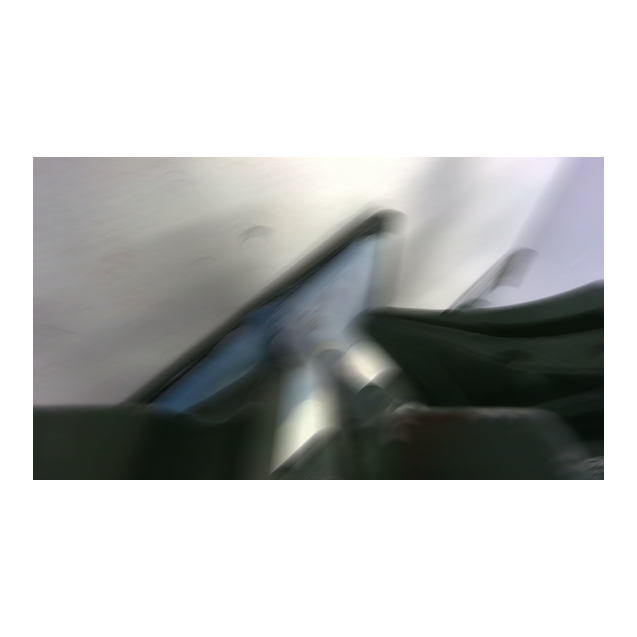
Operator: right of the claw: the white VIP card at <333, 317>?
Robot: yes
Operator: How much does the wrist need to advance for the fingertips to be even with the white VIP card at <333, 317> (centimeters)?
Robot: 2.0 cm
